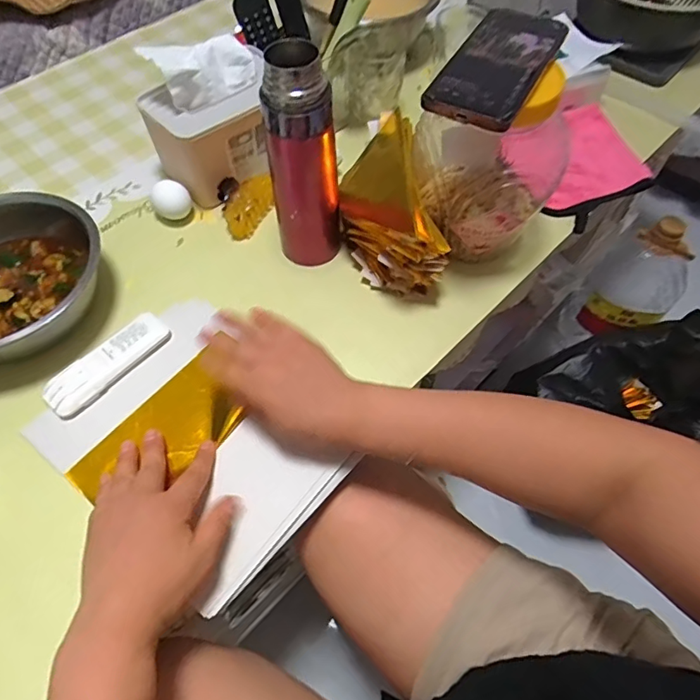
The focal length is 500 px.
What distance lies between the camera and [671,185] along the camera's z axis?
1.293 meters

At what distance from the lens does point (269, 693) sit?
1.360 feet

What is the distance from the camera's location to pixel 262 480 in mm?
431

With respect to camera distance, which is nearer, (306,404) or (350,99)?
(306,404)

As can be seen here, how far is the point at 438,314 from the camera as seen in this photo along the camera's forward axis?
534mm

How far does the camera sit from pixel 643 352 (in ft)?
2.731

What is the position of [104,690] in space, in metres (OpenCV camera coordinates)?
(-0.145, 0.201, 0.297)

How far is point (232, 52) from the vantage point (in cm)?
58.0

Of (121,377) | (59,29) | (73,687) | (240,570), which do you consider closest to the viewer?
(73,687)

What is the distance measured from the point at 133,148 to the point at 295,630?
0.722 meters

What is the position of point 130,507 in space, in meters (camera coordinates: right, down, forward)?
(-0.167, 0.119, 0.381)

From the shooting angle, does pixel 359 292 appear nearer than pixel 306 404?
No

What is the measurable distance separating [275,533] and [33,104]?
72.3cm

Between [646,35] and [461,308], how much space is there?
0.525 m

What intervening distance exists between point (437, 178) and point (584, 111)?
0.818 feet

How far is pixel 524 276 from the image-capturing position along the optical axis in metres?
0.567

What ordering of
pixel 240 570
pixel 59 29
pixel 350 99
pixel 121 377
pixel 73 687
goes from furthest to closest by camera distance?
pixel 59 29 > pixel 350 99 > pixel 121 377 > pixel 240 570 > pixel 73 687

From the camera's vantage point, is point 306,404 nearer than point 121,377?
Yes

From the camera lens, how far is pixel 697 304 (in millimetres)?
1376

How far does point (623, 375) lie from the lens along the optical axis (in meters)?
0.849

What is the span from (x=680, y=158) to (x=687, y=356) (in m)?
0.582

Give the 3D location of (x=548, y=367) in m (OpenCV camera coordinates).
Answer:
(0.333, 0.029, 0.844)

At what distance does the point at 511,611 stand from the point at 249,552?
0.222 m
